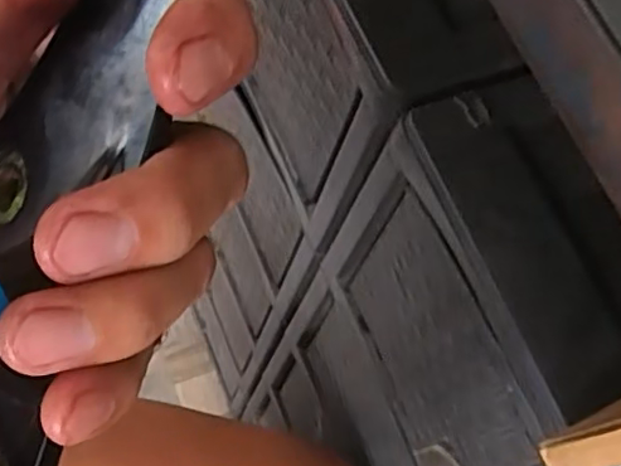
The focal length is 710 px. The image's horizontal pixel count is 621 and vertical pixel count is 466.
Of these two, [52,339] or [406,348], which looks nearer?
[52,339]

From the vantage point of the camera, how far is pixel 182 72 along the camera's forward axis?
0.14m

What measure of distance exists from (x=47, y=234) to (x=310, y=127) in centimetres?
32.4

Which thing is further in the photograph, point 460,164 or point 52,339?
point 460,164

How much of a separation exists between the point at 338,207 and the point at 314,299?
106mm

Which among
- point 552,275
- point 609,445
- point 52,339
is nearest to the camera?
point 52,339

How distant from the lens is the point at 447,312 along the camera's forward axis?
1.167 feet

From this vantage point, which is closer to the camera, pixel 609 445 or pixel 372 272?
pixel 609 445

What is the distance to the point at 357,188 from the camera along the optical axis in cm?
40.9

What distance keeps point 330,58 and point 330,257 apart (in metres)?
0.13

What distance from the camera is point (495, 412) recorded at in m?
0.34

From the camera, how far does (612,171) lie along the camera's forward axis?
19.9cm

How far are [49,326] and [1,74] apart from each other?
0.07 m

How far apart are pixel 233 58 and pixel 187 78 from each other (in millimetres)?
13

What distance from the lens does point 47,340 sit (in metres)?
0.13

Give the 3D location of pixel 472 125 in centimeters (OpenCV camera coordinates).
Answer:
(6.9, -4.6, 34.3)

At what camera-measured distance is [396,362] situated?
0.43 m

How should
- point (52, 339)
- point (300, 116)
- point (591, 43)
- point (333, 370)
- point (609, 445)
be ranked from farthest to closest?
point (333, 370) → point (300, 116) → point (609, 445) → point (591, 43) → point (52, 339)

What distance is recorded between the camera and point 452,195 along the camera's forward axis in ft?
1.09

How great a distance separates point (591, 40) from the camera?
0.20 meters

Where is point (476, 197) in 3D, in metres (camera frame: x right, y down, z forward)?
(0.070, -0.014, 0.330)

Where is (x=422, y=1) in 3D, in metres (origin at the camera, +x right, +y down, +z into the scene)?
(0.048, -0.104, 0.358)

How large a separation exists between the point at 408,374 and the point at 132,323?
29.9 centimetres
